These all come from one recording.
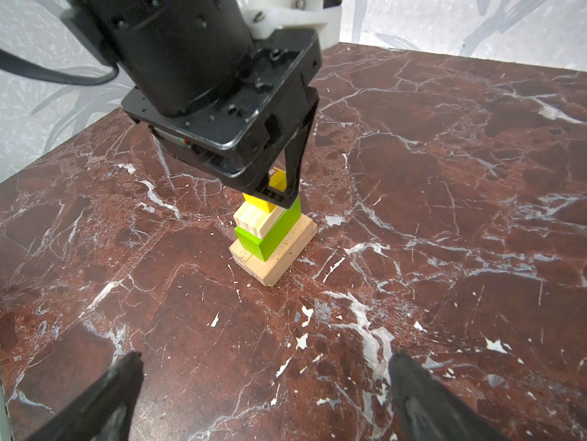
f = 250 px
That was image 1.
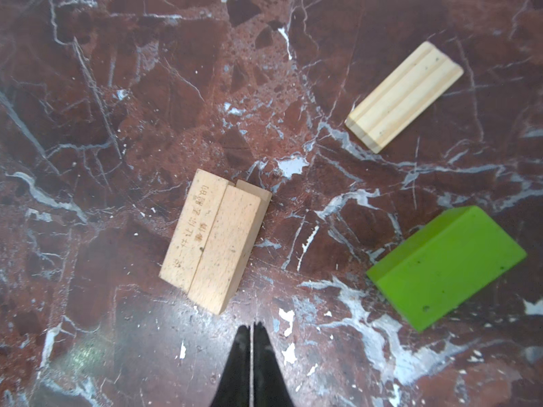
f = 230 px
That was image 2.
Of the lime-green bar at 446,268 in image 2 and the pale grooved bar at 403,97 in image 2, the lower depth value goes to the lime-green bar.
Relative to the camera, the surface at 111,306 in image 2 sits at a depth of 18.7 centimetres.
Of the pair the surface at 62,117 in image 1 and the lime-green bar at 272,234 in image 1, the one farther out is the surface at 62,117 in image 1.
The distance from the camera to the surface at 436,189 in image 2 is 15.7 centimetres.
